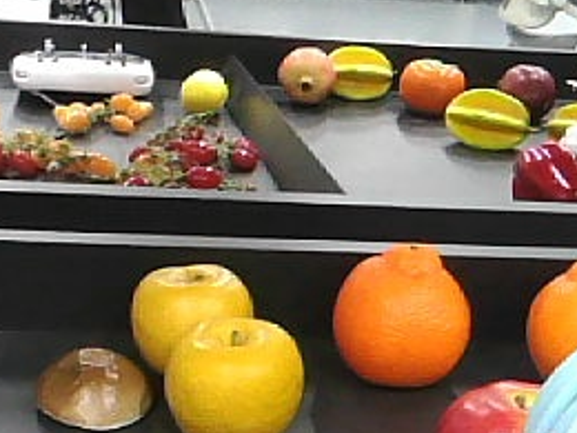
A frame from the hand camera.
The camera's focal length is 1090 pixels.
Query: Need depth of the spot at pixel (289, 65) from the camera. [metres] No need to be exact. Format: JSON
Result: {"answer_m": 1.48}
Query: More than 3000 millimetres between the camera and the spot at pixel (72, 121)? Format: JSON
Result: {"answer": false}
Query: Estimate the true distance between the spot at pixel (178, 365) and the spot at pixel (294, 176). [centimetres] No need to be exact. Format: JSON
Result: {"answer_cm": 52}
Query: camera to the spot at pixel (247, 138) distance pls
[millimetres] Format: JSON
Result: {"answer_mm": 1316}
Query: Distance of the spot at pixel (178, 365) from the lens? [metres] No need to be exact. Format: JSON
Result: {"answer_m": 0.65}
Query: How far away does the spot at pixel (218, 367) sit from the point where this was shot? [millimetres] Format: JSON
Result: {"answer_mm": 637}
